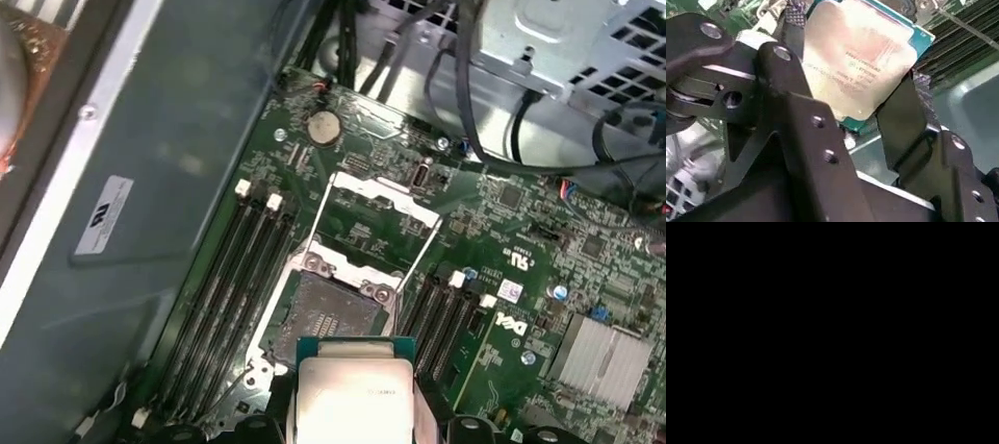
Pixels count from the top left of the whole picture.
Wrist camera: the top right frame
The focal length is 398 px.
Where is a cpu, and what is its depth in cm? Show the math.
Location: (871, 50)
Edges: (804, 26), (896, 85)
Size in pixels = √((896 - 804)² + (85 - 26)²) = 109 px
Real size ≈ 4.2 cm
Distance from the camera = focal length · real size / size in pixels = 398 · 4.2 / 109 = 15.3 cm
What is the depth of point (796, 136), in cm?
7.9
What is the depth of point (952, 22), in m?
0.247
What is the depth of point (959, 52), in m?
0.257
